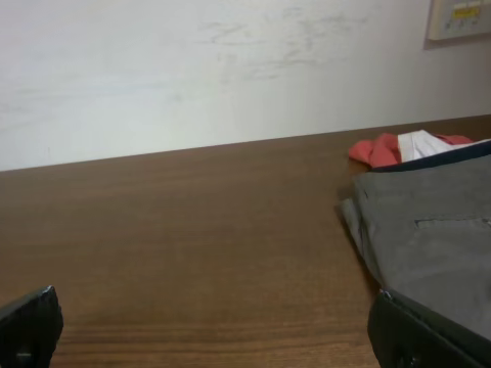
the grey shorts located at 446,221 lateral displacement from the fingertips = 0.226 m right
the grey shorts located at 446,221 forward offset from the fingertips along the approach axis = 0.208 m
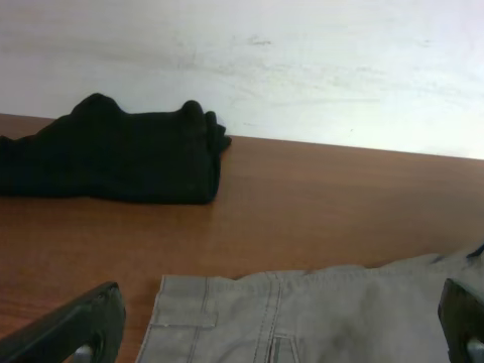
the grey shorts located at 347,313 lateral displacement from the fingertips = 0.058 m right
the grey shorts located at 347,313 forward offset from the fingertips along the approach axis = 0.147 m
